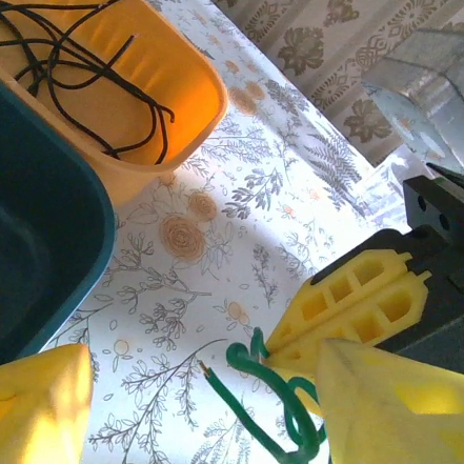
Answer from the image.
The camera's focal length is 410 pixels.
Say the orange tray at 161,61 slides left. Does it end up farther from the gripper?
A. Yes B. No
A
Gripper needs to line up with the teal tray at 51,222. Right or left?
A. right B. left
B
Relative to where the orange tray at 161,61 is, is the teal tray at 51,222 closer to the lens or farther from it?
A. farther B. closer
B
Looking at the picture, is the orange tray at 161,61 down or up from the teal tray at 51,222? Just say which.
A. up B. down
A
